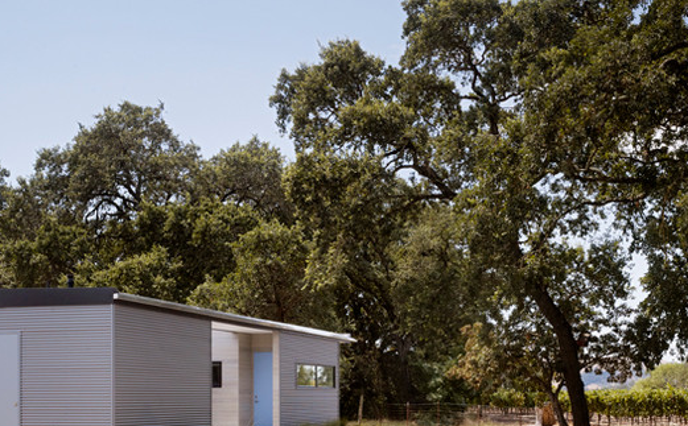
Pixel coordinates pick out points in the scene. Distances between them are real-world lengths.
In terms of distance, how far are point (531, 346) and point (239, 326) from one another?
874 cm

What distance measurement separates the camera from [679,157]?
15952 millimetres

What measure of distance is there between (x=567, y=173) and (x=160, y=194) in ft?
83.2

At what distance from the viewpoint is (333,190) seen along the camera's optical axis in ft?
69.7

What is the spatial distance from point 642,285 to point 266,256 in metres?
17.1

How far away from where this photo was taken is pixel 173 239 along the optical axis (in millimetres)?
35182

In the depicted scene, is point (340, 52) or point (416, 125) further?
point (340, 52)

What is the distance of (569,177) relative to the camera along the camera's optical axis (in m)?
17.3

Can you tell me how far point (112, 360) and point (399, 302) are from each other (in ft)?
51.5

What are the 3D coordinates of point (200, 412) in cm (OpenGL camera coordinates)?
(-322, -447, -1872)

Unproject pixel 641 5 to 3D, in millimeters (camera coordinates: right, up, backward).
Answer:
(6076, 4215, -17335)

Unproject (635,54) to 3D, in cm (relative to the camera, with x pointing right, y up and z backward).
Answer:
(533, 288, -1542)

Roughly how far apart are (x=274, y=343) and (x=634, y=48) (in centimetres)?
1100

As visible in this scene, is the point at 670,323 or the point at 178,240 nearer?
the point at 670,323

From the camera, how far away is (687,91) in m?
15.9

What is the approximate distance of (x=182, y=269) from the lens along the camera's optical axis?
114 feet

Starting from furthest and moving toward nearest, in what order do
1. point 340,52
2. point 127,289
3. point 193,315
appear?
point 127,289, point 340,52, point 193,315

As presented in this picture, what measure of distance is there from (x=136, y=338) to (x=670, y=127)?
441 inches

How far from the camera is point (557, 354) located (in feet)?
78.5

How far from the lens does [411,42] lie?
2198 cm

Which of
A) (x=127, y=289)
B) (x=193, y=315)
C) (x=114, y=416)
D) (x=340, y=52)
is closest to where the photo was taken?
(x=114, y=416)

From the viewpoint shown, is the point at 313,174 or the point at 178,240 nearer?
the point at 313,174

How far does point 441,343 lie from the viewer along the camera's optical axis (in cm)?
3354
